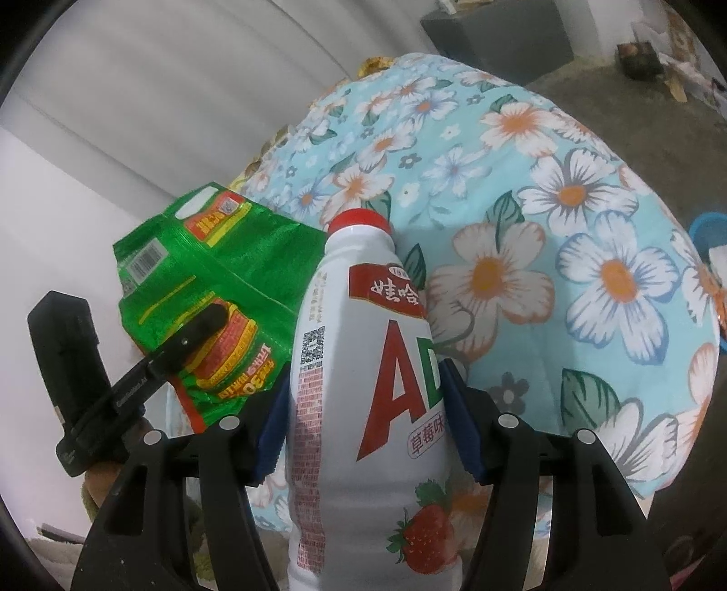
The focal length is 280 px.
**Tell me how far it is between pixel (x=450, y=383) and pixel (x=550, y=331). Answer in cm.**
Approximately 4.9 centimeters

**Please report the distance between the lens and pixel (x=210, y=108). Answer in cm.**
Approximately 77.3 centimeters

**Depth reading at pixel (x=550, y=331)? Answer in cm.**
Approximately 9.9 centimeters

